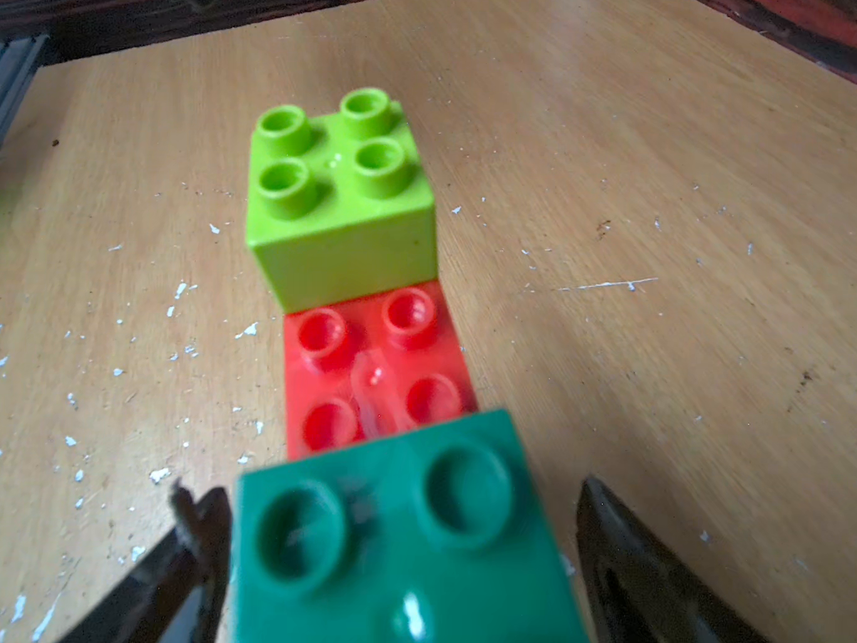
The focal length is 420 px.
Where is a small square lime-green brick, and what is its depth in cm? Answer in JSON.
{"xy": [339, 217], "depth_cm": 6.8}
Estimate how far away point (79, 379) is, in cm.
23.1
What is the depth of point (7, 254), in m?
0.30
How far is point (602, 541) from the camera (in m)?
0.09
